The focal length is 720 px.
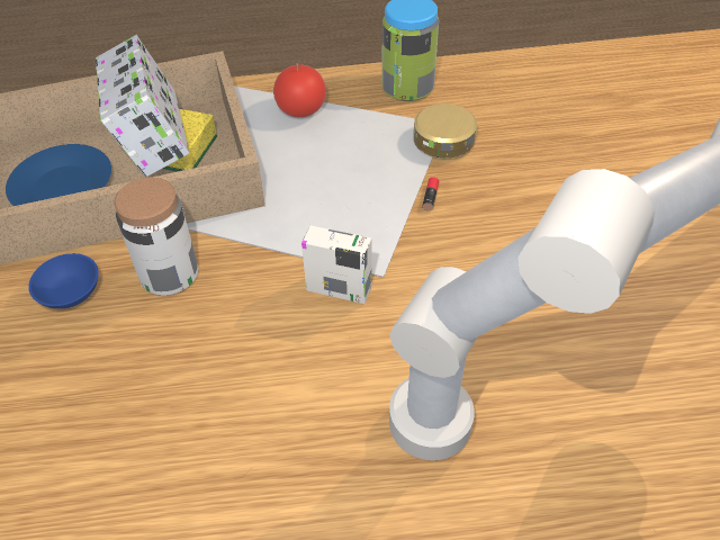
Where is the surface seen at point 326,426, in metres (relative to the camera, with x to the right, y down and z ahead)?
(-0.034, 0.159, 0.726)

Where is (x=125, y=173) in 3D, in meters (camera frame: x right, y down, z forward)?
(-0.324, -0.133, 0.976)

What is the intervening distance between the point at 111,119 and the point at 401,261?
38.5 centimetres

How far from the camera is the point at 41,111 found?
100.8 centimetres

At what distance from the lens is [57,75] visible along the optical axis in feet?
8.113

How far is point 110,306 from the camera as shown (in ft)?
2.724

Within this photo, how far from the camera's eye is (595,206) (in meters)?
0.436

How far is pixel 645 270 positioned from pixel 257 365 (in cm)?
46.2

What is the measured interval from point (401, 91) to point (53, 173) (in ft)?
1.669

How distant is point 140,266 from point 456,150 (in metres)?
0.444

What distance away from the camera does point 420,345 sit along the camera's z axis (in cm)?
57.7

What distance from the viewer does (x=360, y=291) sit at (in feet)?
2.669

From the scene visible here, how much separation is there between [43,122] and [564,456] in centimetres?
82.7

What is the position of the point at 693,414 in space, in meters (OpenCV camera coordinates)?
(0.330, 0.144, 0.734)

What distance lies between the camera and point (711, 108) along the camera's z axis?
1.055 metres

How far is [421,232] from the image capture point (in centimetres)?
90.3

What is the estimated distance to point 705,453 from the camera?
706 millimetres

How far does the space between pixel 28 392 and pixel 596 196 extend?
0.614m
